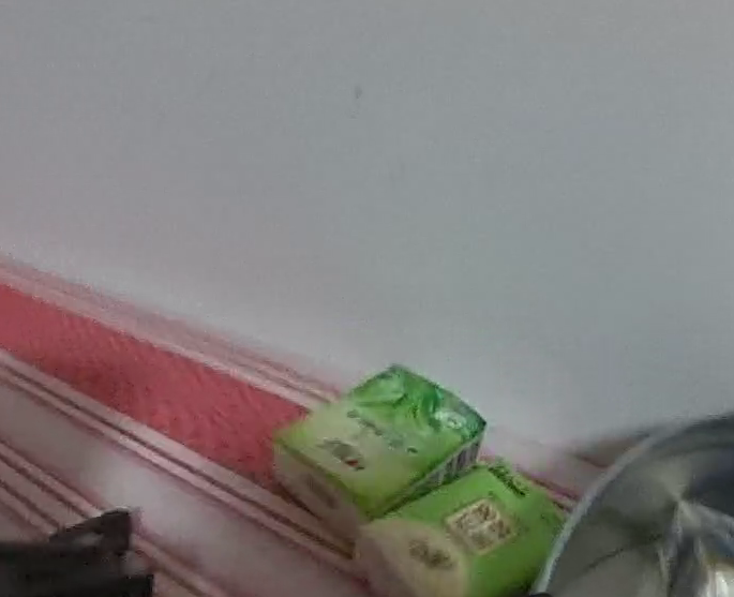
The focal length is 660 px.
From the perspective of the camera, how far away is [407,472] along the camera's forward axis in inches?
9.44

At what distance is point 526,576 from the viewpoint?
0.200 m

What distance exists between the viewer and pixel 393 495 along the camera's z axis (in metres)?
0.230

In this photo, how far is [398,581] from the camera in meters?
0.196

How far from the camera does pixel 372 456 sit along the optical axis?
24.6 cm
